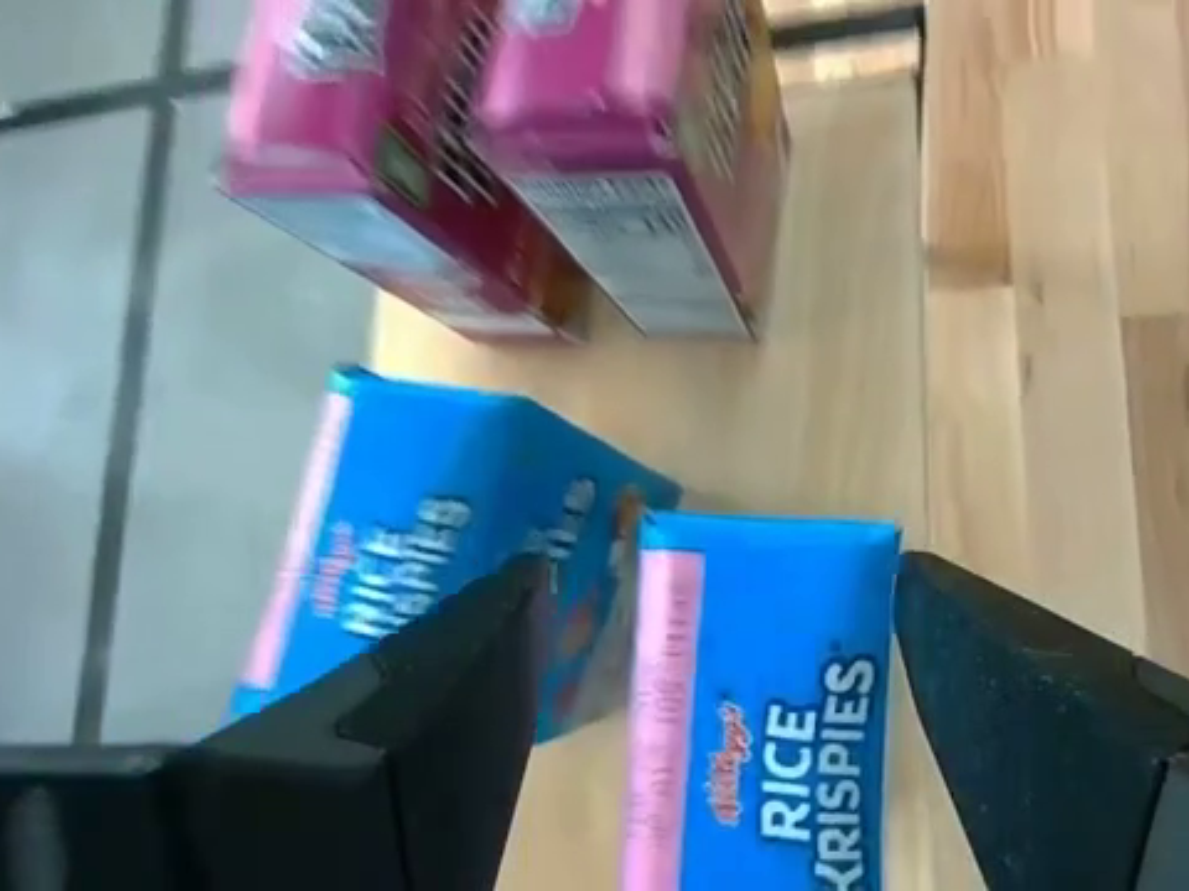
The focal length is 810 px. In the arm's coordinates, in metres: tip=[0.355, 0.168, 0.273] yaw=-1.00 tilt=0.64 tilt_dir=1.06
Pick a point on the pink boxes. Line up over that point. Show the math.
Pink boxes: pixel (608, 176)
Going straight down, the gripper lands at: (754, 594)
Offset right in the image ≈ -0.031 m
Offset up in the image ≈ 0.084 m
Image right, in the arm's axes = (cos(yaw), sin(yaw)) = (cos(-1.00), sin(-1.00)) = (0.540, -0.841)
Image up, in the arm's axes = (-sin(yaw), cos(yaw)) = (0.841, 0.540)
Move = offset right × image right + offset up × image up = -0.031 × (0.540, -0.841) + 0.084 × (0.841, 0.540) = (0.054, 0.071) m
New position = tip + move = (0.355, 0.168) + (0.054, 0.071) = (0.409, 0.239) m
Length of the move = √(0.054² + 0.071²) = 0.089 m
Lined up before moving (within 0.02 m)? 0.089 ≥ 0.02, so no
